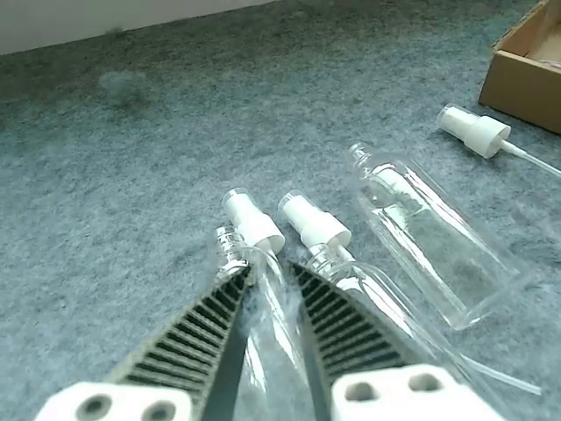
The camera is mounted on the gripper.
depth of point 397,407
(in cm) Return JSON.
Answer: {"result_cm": 6.8}
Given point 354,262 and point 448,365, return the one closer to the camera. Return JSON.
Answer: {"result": "point 448,365"}
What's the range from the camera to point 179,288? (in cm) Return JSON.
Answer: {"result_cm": 21.6}
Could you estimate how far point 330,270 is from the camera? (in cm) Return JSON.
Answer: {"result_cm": 18.6}
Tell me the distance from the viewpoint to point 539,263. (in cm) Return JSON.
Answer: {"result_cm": 20.8}
